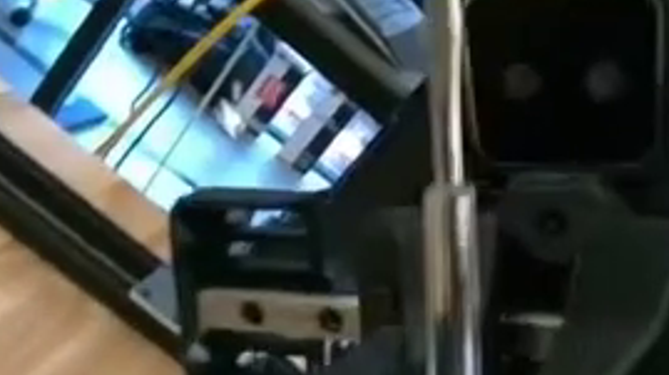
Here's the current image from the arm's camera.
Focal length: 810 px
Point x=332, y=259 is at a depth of 19.4 centimetres.
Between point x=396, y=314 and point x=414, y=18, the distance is 100.7 centimetres.
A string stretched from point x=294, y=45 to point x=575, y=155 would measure 87.0 centimetres.
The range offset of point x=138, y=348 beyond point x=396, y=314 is 47.2 centimetres.
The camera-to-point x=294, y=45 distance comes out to 103.3 centimetres.
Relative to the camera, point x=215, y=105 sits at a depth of 322.5 centimetres.
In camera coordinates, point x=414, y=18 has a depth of 112.6 centimetres.
